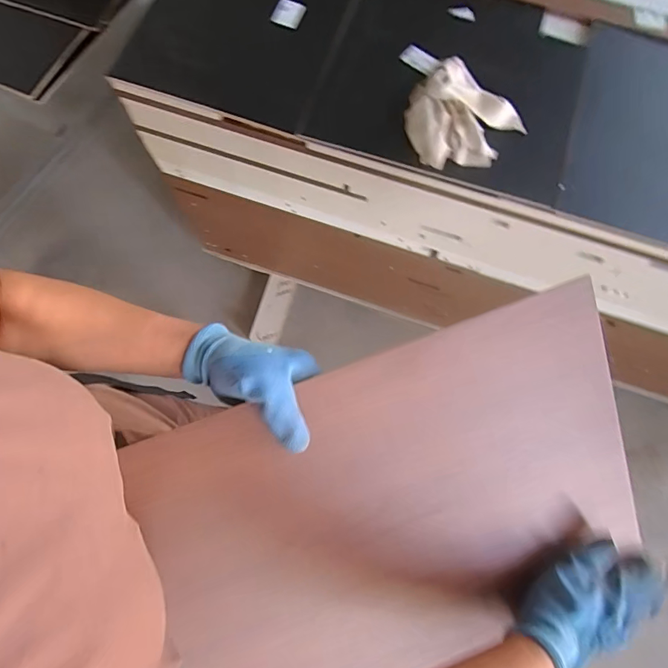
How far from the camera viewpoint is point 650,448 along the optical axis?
1.373m

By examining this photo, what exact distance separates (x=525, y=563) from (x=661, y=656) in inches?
60.74

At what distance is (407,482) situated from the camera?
379 mm

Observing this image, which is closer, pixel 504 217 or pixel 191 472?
pixel 191 472

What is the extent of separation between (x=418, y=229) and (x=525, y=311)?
23.31 inches

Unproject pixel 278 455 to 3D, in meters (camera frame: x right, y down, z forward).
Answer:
(-0.047, 0.104, 0.358)

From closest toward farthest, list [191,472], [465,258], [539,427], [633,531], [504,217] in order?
[191,472] < [539,427] < [633,531] < [504,217] < [465,258]

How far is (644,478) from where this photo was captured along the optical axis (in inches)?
53.94

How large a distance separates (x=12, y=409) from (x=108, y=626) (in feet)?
0.418

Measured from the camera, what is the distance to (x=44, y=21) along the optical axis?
111.6 centimetres

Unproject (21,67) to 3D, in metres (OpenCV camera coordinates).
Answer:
(-0.925, -0.788, 1.238)

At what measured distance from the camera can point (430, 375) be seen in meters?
0.355

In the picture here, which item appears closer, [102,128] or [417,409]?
[417,409]

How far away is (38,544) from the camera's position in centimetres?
21.3

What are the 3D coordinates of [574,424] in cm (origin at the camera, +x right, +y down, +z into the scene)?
(22.3, 8.4, 38.8)

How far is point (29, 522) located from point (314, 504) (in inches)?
8.58

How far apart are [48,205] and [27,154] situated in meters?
0.214

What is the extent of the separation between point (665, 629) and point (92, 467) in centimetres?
180.0

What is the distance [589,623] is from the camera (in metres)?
0.377

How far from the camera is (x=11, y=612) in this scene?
0.613 feet

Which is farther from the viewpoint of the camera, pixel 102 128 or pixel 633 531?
pixel 102 128

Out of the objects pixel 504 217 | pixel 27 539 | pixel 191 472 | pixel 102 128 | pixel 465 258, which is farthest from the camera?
pixel 102 128

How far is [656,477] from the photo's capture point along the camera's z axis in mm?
1372
